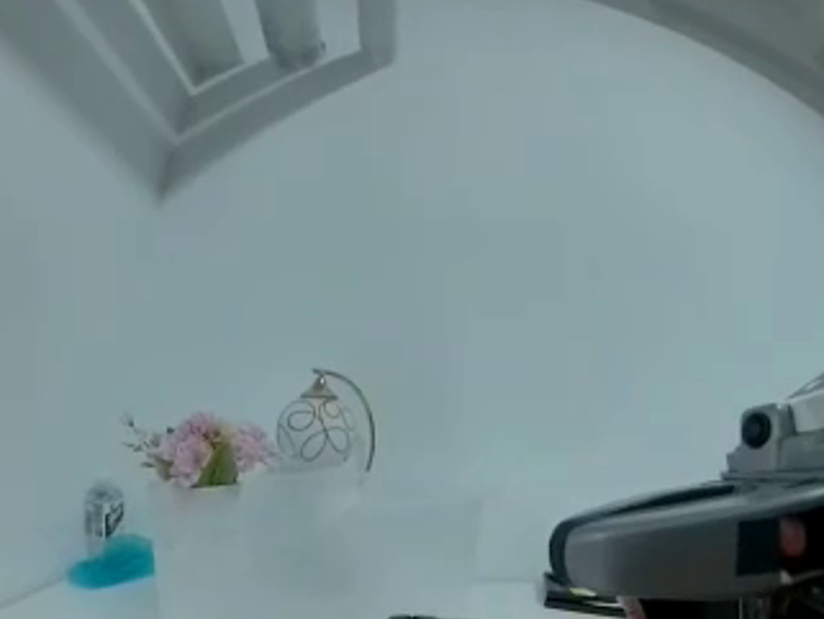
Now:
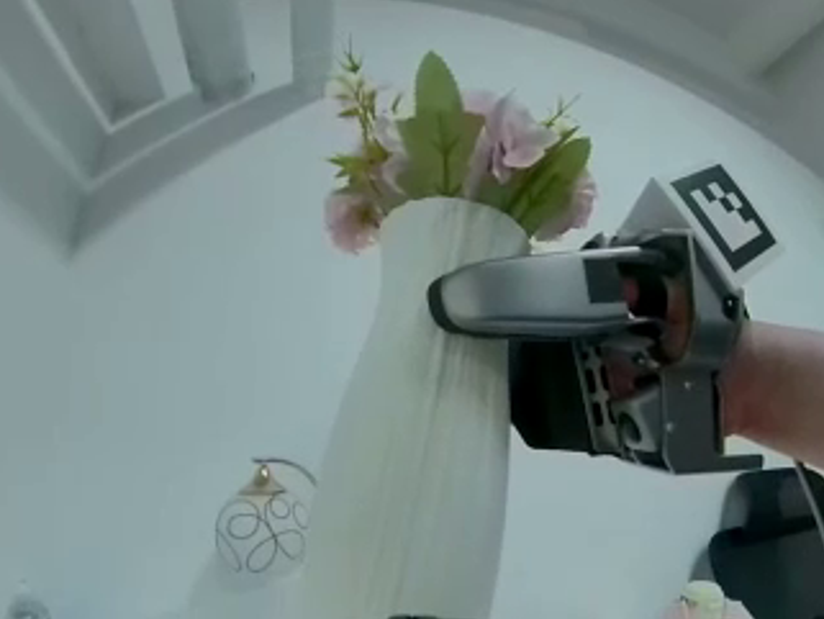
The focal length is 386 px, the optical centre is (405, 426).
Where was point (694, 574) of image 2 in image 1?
hidden
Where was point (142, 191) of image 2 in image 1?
[225, 146]
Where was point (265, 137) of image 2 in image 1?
[336, 100]
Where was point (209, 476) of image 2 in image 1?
[274, 389]
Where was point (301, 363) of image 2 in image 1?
[359, 298]
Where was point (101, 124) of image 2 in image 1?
[185, 86]
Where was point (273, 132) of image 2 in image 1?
[343, 96]
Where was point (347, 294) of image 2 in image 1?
[403, 240]
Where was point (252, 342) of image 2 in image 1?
[319, 278]
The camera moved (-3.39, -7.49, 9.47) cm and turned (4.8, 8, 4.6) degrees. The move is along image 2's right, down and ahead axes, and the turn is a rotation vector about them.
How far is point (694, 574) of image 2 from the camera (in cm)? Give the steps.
In image 1: hidden, so can't triangulate
Depth ≈ 78.3 cm
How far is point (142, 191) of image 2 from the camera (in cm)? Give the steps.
In image 1: (225, 146)
Lens distortion: too large to triangulate
Depth ≈ 65.2 cm
